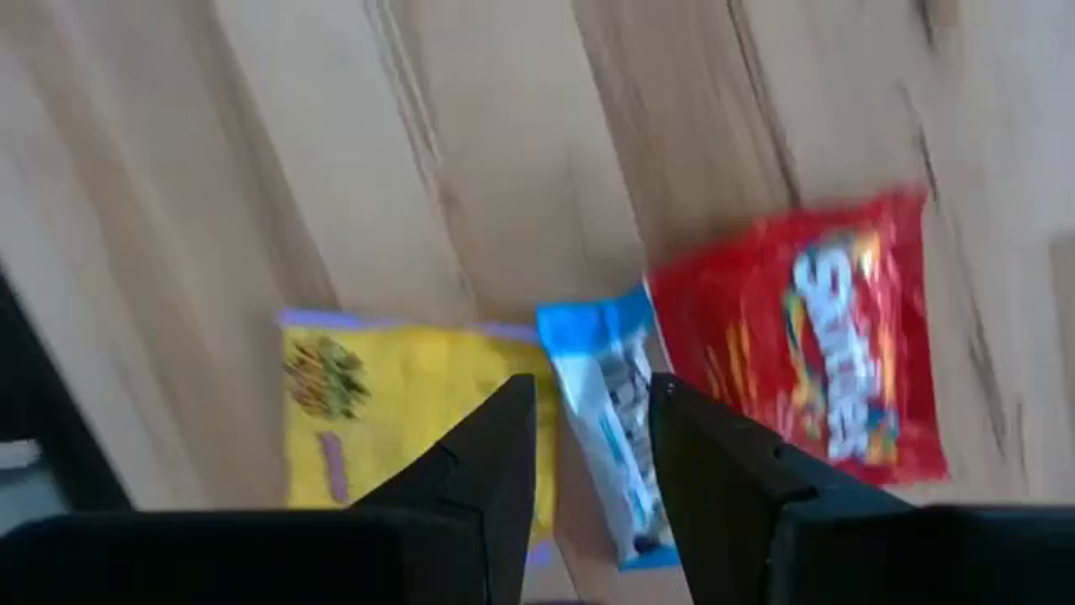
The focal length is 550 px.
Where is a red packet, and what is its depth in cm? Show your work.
Position in the image: (807, 355)
Edges: (670, 355), (927, 334)
Apparent size = sqrt((927 - 670)^2 + (355 - 334)^2) = 258 px
Physical size: about 6.6 cm
Depth = focal length * physical size / apparent size = 550 * 6.6 / 258 = 14.1 cm
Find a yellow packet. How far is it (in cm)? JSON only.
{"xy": [388, 404], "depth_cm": 15.0}
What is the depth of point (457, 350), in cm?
14.6
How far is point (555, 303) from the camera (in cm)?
15.1
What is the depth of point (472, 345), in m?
0.15
